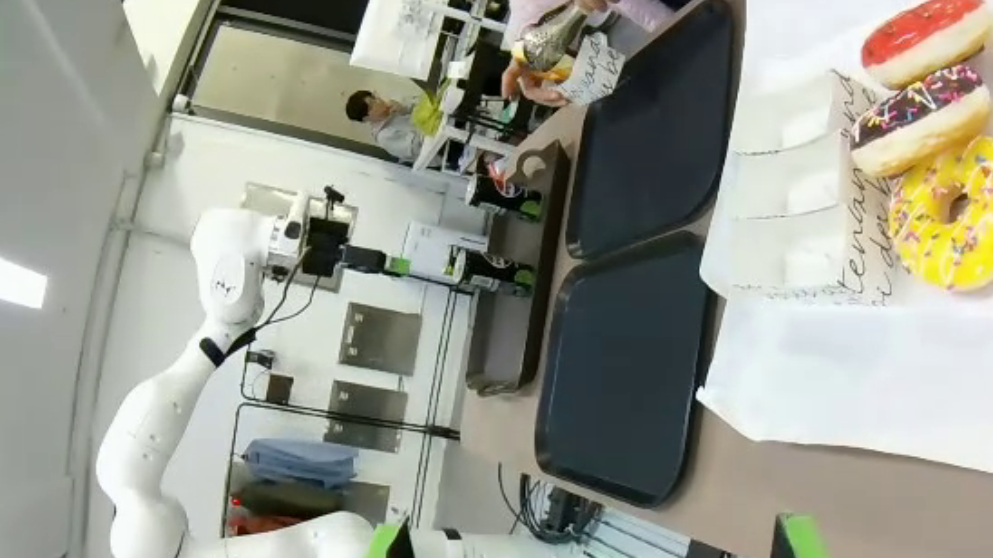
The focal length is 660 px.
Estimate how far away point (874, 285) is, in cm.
37.1
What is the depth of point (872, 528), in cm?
37.2
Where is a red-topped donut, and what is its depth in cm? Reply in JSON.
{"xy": [932, 37], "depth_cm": 29.5}
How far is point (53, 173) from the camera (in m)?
2.31
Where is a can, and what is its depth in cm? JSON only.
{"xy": [473, 269], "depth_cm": 95.6}
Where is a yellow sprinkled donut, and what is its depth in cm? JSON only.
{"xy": [961, 254], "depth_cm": 30.2}
